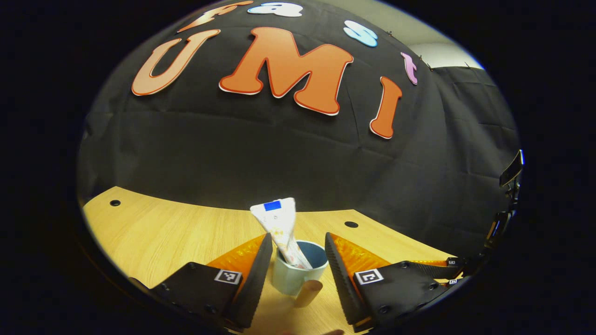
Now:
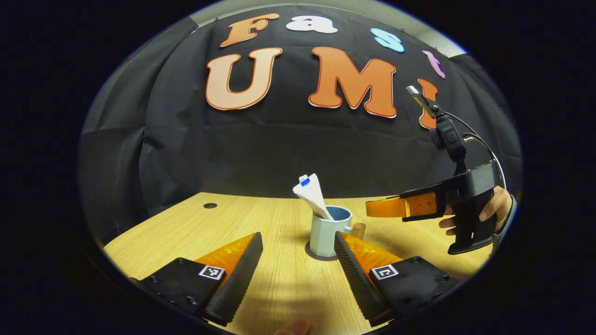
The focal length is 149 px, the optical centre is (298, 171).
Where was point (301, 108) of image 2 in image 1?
[208, 94]
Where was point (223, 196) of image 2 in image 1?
[129, 192]
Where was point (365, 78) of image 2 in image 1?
[305, 63]
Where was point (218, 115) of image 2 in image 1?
[133, 101]
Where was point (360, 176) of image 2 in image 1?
[275, 187]
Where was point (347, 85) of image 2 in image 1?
[276, 68]
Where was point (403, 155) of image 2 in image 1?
[341, 165]
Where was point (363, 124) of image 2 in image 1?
[290, 120]
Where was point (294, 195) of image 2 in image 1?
[192, 203]
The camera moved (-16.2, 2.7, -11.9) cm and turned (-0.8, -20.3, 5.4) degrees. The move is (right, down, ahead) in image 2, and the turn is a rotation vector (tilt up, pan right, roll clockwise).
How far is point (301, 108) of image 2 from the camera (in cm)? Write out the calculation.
Same point in image 1: (208, 94)
Lens distortion: too large to triangulate
Depth by eye ~ 49.3 cm
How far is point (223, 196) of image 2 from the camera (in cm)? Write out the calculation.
Same point in image 1: (129, 192)
Lens distortion: too large to triangulate
Depth by eye ~ 57.1 cm
